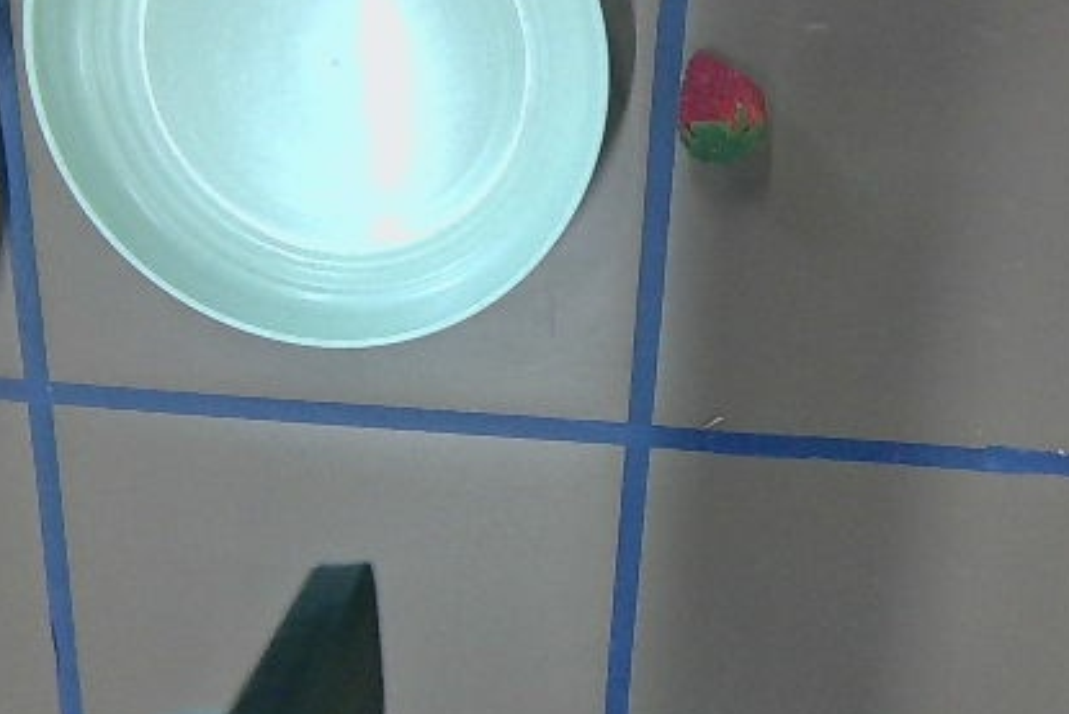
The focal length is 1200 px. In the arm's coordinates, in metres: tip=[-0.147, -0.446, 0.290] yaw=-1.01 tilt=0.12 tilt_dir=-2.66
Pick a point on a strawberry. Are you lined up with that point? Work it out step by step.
Strawberry: pixel (725, 104)
Going straight down, the gripper lands at: (708, 160)
Gap right in the picture ≈ 0.006 m
Gap up in the picture ≈ 0.019 m
Picture right, in the arm's axes = (cos(yaw), sin(yaw)) = (cos(-1.01), sin(-1.01)) = (0.532, -0.847)
Picture up, in the arm's axes = (-sin(yaw), cos(yaw)) = (0.847, 0.532)
Move = gap right · picture right + gap up · picture up = 0.006 · (0.532, -0.847) + 0.019 · (0.847, 0.532) = (0.019, 0.005) m
New position = tip + move = (-0.147, -0.446) + (0.019, 0.005) = (-0.128, -0.441) m
Length of the move = √(0.019² + 0.005²) = 0.01965 m
Lined up (within 0.02 m)? 0.01965 < 0.02, so yes
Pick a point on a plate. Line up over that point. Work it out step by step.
Plate: pixel (318, 50)
Going straight down, the gripper lands at: (708, 160)
Gap right in the picture ≈ -0.136 m
Gap up in the picture ≈ 0.037 m
Picture right, in the arm's axes = (cos(yaw), sin(yaw)) = (cos(-1.01), sin(-1.01)) = (0.532, -0.847)
Picture up, in the arm's axes = (-sin(yaw), cos(yaw)) = (0.847, 0.532)
Move = gap right · picture right + gap up · picture up = -0.136 · (0.532, -0.847) + 0.037 · (0.847, 0.532) = (-0.041, 0.135) m
New position = tip + move = (-0.147, -0.446) + (-0.041, 0.135) = (-0.188, -0.311) m
Length of the move = √((-0.041)² + 0.135²) = 0.141 m
Lined up to begin with (within 0.02 m)? 0.141 ≥ 0.02, so no
